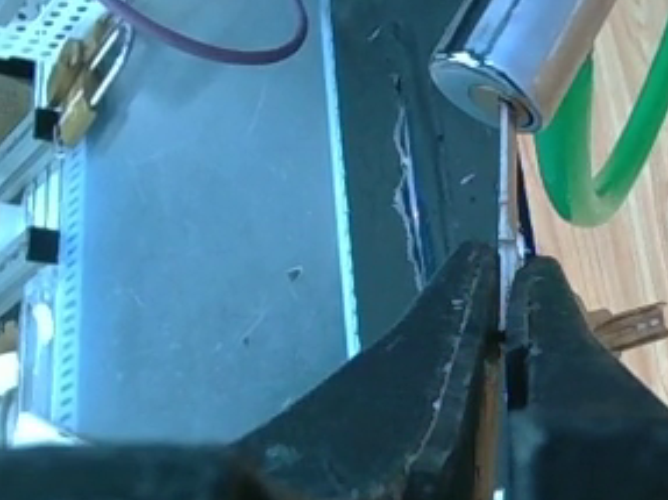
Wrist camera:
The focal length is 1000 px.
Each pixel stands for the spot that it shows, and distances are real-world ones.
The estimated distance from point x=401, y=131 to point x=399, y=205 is 0.039 m.
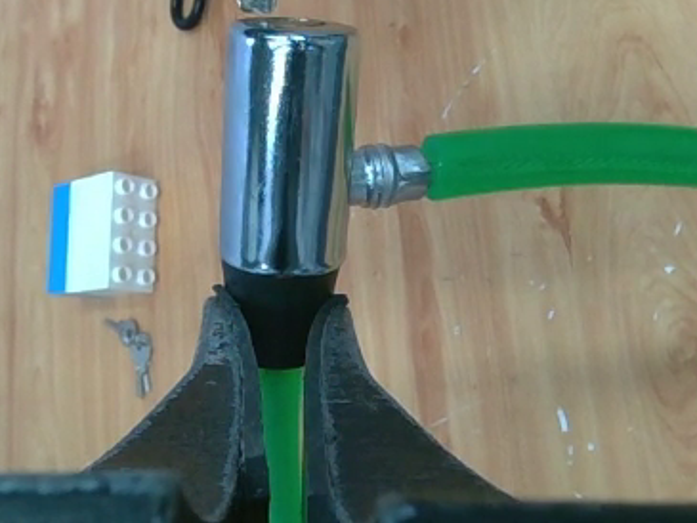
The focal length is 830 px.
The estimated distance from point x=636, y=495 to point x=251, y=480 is 0.242 m.
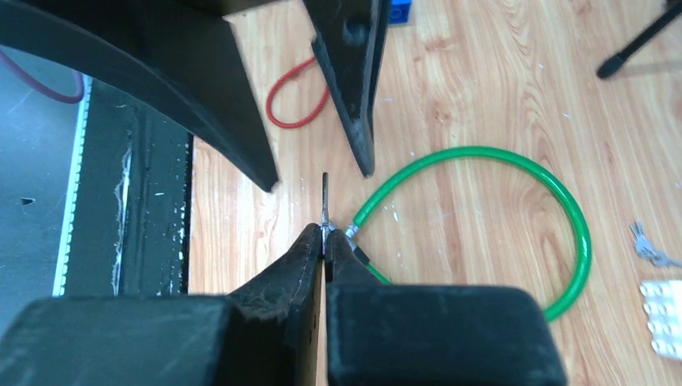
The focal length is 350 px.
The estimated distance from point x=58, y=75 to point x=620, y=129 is 0.640 m.
